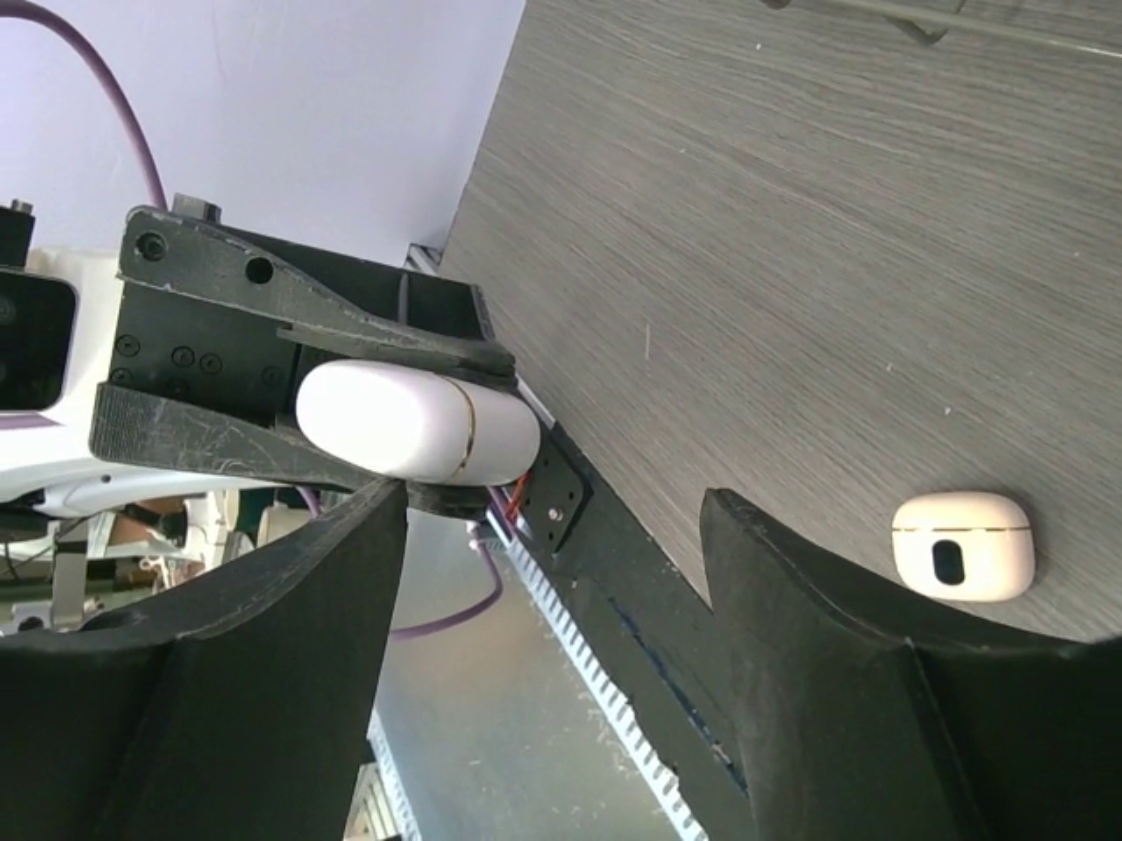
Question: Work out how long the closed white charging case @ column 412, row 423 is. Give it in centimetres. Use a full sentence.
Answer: A ruler laid along the closed white charging case @ column 412, row 423 would read about 5.5cm.

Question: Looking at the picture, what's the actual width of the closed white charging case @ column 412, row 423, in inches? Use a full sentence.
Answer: The width of the closed white charging case @ column 412, row 423 is 0.9in.

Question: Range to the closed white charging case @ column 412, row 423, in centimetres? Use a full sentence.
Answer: The estimated depth of the closed white charging case @ column 412, row 423 from the camera is 13.5cm.

